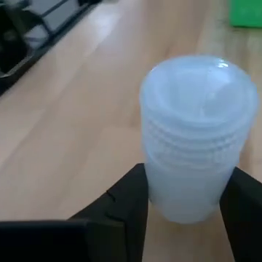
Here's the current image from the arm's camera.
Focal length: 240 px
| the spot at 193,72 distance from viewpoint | 0.064m |
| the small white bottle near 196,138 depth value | 0.055m |
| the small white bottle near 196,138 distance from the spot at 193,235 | 0.067m |
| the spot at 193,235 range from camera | 0.103m |
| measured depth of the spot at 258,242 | 0.064m |
